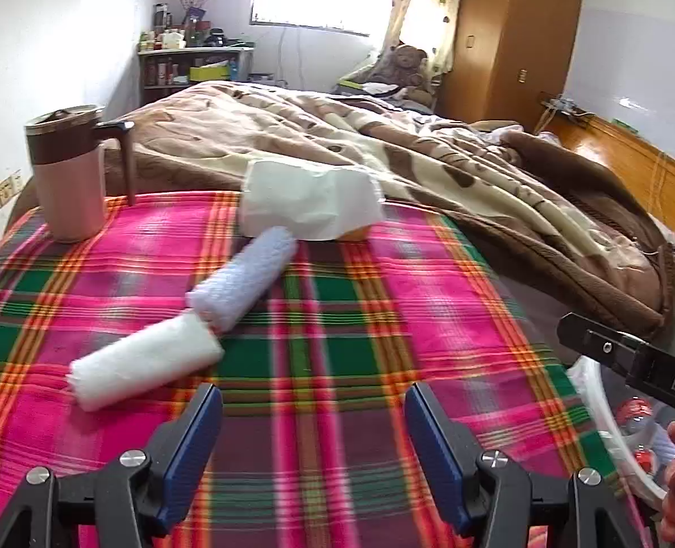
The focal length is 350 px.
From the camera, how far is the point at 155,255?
295 mm

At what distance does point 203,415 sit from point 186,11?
2.829 metres

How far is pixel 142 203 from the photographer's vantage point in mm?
363

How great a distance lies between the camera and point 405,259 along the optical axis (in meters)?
0.361

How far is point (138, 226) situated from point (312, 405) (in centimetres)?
26.3

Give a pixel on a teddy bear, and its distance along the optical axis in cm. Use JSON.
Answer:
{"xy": [404, 63], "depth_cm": 218.3}

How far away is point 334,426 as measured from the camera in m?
0.197

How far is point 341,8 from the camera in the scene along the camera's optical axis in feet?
6.747

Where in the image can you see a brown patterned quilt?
(403, 146)

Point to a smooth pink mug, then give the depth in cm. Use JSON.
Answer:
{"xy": [70, 180], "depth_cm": 25.7}

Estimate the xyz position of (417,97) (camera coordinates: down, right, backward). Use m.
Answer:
(-1.284, 0.592, -2.270)

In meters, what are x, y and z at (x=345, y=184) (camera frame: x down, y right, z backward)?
(-0.088, 0.008, -0.337)

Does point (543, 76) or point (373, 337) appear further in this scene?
point (543, 76)

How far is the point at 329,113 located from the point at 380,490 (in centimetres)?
116.2

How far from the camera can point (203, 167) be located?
22.40 inches

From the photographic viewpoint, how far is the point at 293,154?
2.397 ft

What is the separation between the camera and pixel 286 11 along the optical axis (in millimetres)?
2030

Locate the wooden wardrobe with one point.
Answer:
(511, 21)

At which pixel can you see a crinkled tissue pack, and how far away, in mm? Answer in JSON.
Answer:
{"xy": [306, 197], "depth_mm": 331}

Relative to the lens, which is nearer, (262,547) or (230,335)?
(262,547)

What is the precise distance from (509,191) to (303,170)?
24.45 inches

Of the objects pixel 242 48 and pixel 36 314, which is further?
pixel 242 48

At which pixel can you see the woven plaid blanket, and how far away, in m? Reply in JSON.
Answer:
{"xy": [346, 362], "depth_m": 0.240}
